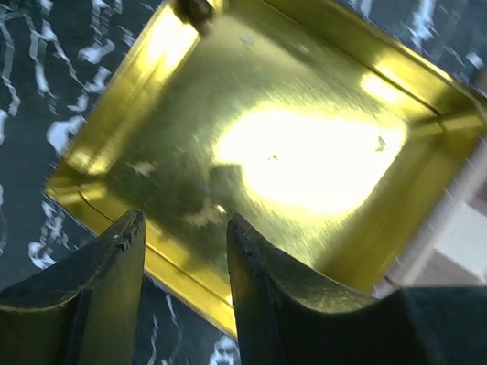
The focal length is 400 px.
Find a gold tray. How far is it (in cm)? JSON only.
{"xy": [274, 116], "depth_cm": 24.3}
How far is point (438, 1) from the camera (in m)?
0.24
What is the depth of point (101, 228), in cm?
21.4
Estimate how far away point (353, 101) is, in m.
0.24
